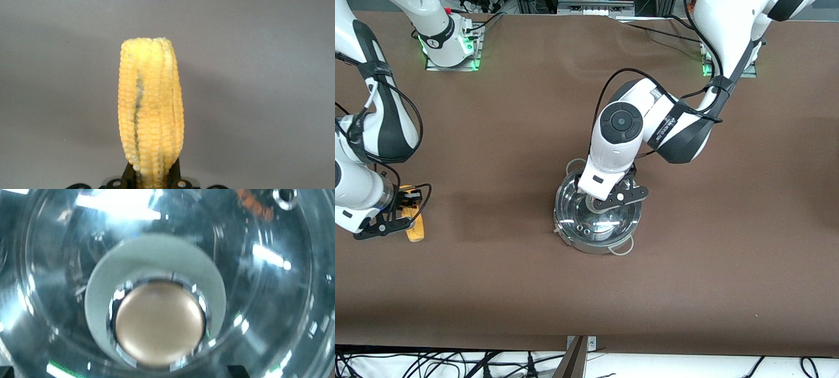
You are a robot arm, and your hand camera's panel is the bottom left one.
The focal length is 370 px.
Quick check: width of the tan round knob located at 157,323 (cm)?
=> 3.5
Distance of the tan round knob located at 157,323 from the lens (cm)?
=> 14.9
